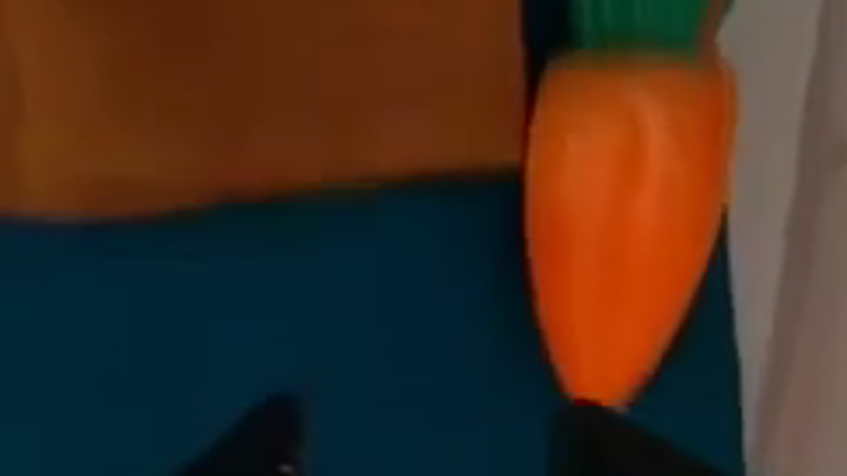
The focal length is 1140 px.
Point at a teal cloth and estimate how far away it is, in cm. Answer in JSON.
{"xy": [82, 446], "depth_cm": 25.2}
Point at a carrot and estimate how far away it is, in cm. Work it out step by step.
Position in the image: (628, 201)
Opposite edges: (529, 152), (731, 179)
Apparent span = √((731 - 529)² + (179 - 152)²) = 204 px
Actual span ≈ 4.0 cm
Depth = focal length × actual span / apparent span = 1140 × 4.0 / 204 = 22.4 cm
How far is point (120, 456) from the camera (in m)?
0.252
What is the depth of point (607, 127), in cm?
21.5
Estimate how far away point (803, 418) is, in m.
0.256
